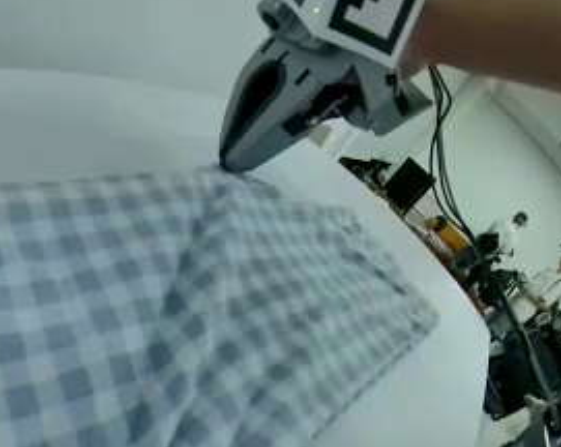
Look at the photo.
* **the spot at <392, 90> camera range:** 23.0 cm
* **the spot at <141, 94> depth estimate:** 39.1 cm
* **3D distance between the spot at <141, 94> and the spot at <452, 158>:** 461.5 cm
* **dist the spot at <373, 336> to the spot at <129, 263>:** 19.2 cm
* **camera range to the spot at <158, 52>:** 53.1 cm
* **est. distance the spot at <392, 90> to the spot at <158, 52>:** 46.3 cm
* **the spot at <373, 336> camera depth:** 24.0 cm
